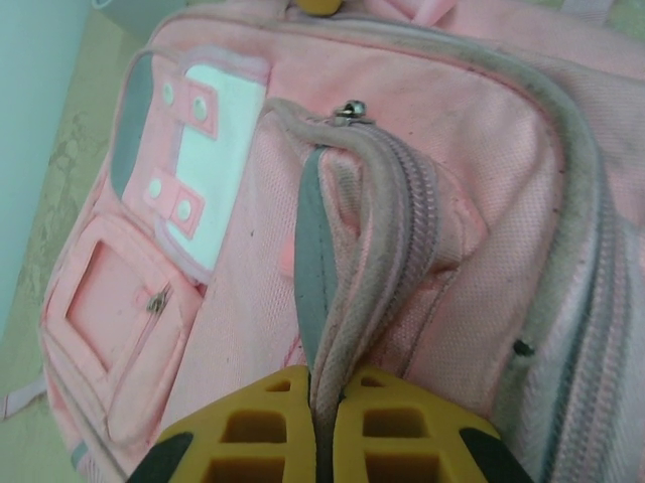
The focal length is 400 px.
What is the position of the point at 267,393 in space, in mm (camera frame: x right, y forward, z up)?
(-10, 76, -29)

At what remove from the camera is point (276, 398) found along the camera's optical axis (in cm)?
7.4

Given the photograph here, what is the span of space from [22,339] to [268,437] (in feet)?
1.762

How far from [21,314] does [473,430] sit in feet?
1.929

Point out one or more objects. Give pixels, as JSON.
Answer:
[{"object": "backpack", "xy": [474, 181]}]

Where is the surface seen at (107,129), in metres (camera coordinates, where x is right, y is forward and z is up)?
(-0.267, 0.493, 0.141)

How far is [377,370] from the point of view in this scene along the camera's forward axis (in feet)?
0.277

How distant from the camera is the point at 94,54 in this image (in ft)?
1.898

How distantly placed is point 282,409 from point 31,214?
64.6 centimetres

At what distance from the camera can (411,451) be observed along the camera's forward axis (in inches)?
2.27

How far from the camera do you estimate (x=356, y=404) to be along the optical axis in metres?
0.071

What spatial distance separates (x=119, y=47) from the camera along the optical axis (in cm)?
53.8

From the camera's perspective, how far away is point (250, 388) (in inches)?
3.06

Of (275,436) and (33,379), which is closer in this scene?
(275,436)

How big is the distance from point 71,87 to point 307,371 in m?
0.686

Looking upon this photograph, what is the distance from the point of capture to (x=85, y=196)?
18.83 inches

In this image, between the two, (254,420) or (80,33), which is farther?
(80,33)

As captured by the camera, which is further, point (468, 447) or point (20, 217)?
point (20, 217)
